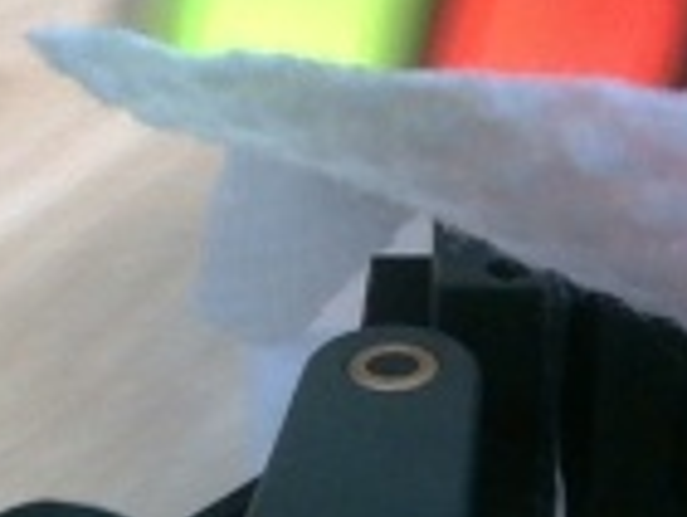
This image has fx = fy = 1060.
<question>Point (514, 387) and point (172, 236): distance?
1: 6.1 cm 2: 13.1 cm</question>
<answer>2: 13.1 cm</answer>
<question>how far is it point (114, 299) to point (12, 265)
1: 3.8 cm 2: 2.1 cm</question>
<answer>2: 2.1 cm</answer>
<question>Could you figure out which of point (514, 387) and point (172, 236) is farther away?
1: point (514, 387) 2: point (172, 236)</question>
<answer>2: point (172, 236)</answer>
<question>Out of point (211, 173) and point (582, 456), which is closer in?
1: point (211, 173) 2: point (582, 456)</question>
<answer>2: point (582, 456)</answer>
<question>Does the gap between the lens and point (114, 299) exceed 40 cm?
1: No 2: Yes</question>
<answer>1: No</answer>
